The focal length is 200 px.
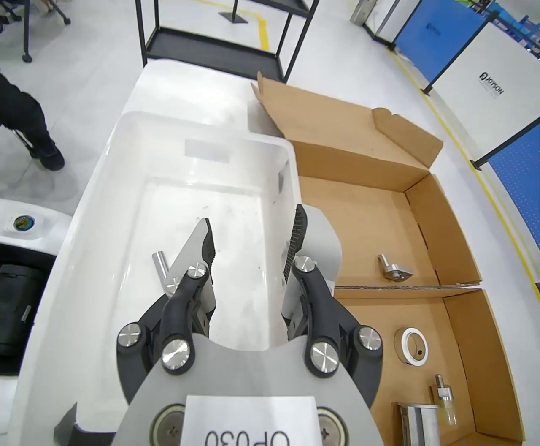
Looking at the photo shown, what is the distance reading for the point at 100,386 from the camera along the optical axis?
18.4 cm

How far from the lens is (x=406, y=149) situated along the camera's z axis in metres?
0.427

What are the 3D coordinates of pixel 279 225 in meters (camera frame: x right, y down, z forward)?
(0.026, 0.010, 0.264)

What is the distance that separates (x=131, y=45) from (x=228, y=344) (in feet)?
7.003

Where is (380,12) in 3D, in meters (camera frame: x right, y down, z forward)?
(1.884, -3.124, 2.810)

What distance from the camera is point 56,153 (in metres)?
0.891

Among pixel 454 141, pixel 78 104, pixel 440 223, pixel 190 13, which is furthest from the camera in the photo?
pixel 454 141

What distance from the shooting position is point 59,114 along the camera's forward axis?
1074mm

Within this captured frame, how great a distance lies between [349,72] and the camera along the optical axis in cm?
225.6

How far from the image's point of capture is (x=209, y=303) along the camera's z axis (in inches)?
3.49

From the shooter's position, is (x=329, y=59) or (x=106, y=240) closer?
(x=106, y=240)

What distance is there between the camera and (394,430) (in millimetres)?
227

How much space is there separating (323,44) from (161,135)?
318.4 centimetres

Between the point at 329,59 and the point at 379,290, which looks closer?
the point at 379,290

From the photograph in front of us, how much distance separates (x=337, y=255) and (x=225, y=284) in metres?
0.189

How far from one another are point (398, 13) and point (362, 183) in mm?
4153

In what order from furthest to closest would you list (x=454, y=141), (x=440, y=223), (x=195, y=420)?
(x=454, y=141) > (x=440, y=223) > (x=195, y=420)

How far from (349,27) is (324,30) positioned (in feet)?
2.657

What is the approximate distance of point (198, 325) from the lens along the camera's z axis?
78 millimetres

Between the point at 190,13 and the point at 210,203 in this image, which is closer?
the point at 210,203

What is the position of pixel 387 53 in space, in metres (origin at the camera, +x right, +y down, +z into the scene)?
(2.019, -2.555, 2.947)

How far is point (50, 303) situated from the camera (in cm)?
14.4

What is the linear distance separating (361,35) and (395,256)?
4.213 m
